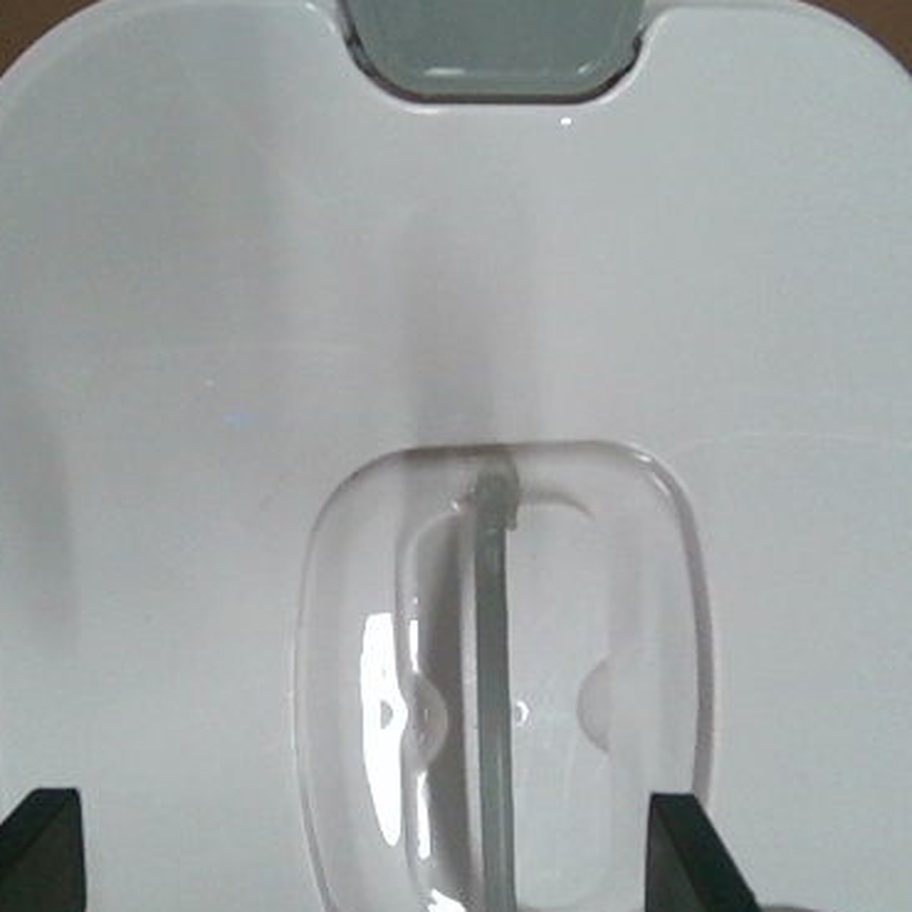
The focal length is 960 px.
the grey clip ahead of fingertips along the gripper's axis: 5.1 cm
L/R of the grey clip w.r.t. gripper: Right
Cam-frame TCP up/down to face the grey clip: Up
